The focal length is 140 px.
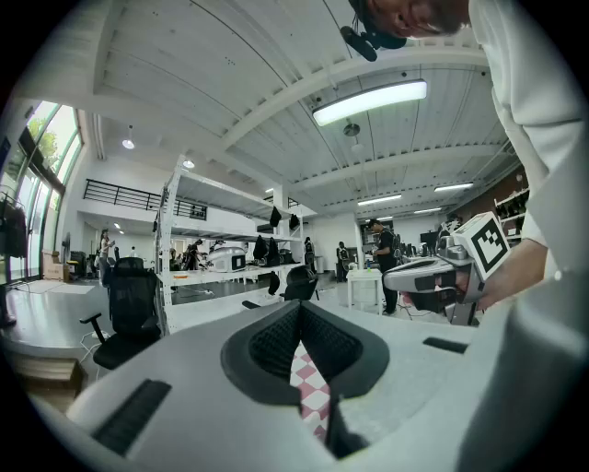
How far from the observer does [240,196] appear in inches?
56.05

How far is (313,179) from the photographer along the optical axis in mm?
2999

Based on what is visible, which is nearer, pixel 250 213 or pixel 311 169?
pixel 250 213

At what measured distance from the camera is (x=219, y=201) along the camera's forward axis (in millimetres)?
1523

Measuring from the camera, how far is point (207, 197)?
1380 mm

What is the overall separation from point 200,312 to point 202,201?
123.4 centimetres

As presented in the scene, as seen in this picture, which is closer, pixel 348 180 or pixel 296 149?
pixel 296 149

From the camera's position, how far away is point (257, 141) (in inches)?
72.94

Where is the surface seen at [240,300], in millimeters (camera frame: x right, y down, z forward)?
(-657, 793, 1483)

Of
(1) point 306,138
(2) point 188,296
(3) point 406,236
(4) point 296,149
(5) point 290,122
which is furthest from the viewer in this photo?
(3) point 406,236

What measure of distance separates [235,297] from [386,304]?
2403 millimetres

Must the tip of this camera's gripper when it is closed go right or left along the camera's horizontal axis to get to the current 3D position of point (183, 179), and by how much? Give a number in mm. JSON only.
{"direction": "left", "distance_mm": 962}

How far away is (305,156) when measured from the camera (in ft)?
7.555

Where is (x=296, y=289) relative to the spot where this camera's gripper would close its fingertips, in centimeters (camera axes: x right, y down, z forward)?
(-0.3, 39.7, 97.9)

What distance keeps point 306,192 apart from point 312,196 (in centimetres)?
38.4

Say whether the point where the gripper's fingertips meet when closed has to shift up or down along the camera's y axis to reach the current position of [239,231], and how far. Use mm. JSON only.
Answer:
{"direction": "up", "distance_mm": 75}

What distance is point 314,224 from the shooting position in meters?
5.415

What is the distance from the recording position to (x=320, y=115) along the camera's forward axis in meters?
1.137

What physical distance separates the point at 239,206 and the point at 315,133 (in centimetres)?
152.0

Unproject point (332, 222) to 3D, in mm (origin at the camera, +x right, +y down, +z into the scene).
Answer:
(1405, -440, 5229)

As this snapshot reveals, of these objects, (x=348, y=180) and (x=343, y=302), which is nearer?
(x=343, y=302)

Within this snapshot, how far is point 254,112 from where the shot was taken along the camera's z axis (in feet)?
4.174

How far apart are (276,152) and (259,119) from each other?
86.8 cm

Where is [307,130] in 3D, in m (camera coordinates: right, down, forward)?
(0.166, -1.480, 1.708)

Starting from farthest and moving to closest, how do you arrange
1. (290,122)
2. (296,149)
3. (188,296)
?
1. (188,296)
2. (296,149)
3. (290,122)

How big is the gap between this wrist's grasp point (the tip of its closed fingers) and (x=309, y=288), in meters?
1.231

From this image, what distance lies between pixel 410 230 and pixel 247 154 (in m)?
6.445
